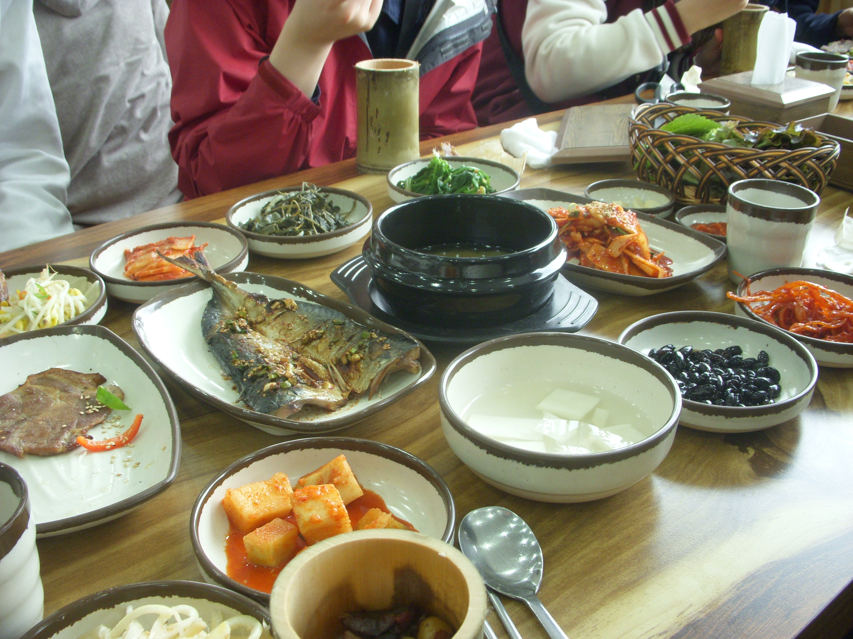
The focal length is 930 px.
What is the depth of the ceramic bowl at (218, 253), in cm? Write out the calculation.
Edge pixels: (102, 278), (241, 233)
Actual size ≈ 13.4 cm
Apparent size = √((241 − 102)² + (278 − 233)²) = 146 px
Depth = focal length × actual size ÷ apparent size = 930 × 13.4 ÷ 146 = 85.4 cm
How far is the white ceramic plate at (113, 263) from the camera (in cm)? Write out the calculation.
Edge pixels: (101, 278), (241, 233)
Actual size ≈ 13.5 cm
Apparent size = √((241 − 101)² + (278 − 233)²) = 147 px
Depth = focal length × actual size ÷ apparent size = 930 × 13.5 ÷ 147 = 85.4 cm
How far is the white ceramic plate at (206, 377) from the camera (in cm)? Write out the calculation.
Edge pixels: (152, 299), (391, 404)
Actual size ≈ 19.5 cm
Apparent size = √((391 − 152)² + (404 − 299)²) = 261 px
Depth = focal length × actual size ÷ apparent size = 930 × 19.5 ÷ 261 = 69.5 cm
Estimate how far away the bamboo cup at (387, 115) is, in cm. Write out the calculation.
Edge pixels: (386, 58), (385, 173)
Actual size ≈ 13.7 cm
Apparent size = √((386 − 385)² + (173 − 58)²) = 115 px
Depth = focal length × actual size ÷ apparent size = 930 × 13.7 ÷ 115 = 110.8 cm
